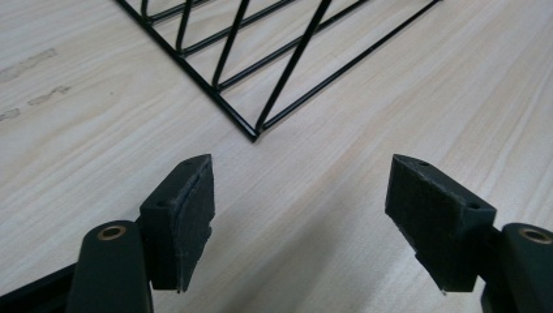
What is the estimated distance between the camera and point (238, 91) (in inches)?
6.09

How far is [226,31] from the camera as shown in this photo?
17.0 centimetres

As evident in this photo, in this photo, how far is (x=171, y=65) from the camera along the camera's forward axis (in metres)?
0.16

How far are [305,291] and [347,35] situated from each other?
0.15 meters

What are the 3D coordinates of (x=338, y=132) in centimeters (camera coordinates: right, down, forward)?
(3.3, -1.3, 15.1)

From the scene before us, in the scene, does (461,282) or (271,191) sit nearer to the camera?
(461,282)

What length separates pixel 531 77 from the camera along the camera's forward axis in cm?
18.7

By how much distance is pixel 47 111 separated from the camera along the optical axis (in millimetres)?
135

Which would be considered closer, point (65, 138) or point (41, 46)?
point (65, 138)

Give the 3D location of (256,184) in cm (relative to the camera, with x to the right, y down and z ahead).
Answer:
(-1.0, 1.3, 13.3)

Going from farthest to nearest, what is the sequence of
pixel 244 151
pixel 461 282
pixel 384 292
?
pixel 244 151
pixel 384 292
pixel 461 282

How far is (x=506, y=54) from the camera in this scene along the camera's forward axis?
0.20 metres

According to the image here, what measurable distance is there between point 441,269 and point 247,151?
0.306 ft

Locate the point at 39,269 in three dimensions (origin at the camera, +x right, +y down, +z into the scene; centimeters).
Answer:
(-9.1, 4.3, 10.7)

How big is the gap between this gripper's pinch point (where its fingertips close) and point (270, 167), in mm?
27

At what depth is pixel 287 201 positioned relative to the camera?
0.13 meters

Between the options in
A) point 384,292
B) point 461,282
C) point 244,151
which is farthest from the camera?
point 244,151

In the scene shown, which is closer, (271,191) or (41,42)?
(271,191)

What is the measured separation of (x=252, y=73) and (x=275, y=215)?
0.270 feet

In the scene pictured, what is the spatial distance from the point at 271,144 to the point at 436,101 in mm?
105

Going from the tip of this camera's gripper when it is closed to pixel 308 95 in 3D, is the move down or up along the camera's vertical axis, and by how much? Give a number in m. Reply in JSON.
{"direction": "up", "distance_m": 0.041}

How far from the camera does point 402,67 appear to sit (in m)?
0.18

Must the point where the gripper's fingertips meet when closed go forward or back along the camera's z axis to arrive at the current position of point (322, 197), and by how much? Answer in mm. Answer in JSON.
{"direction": "forward", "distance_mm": 20}

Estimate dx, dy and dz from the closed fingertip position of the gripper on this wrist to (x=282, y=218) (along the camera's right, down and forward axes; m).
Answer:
(-0.007, 0.020, 0.014)

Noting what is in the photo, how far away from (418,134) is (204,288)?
0.13 metres

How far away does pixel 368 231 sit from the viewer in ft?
0.42

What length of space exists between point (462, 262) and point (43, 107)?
0.589ft
